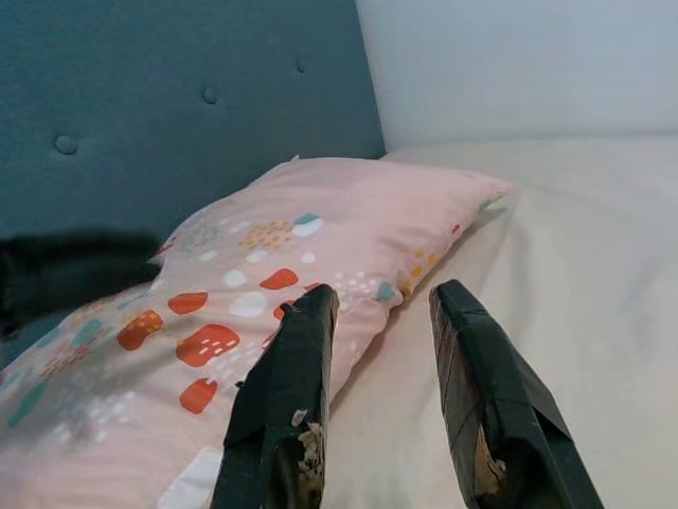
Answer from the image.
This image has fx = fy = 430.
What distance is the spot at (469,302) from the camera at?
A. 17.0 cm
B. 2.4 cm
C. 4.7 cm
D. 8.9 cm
D
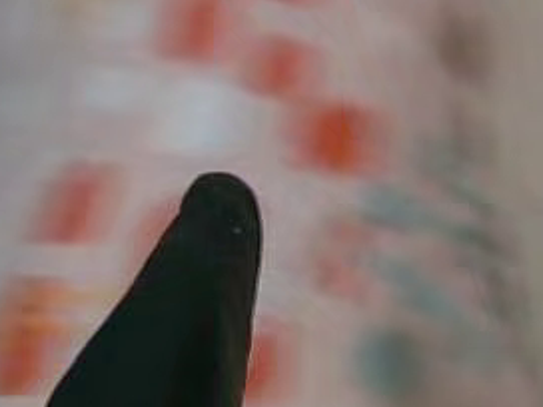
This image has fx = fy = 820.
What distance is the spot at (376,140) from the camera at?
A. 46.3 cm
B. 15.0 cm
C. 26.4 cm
C
